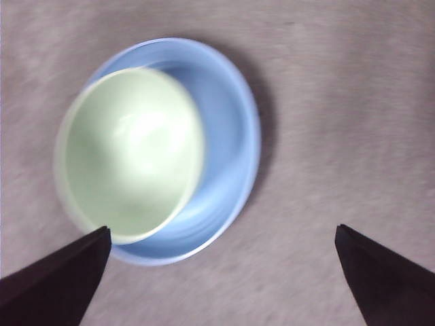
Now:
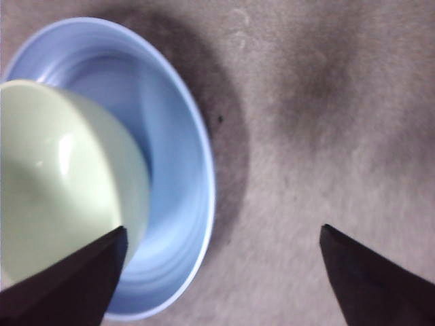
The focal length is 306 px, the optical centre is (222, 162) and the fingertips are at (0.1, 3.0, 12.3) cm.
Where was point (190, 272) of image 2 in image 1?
[221, 227]
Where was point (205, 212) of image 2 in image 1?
[242, 181]
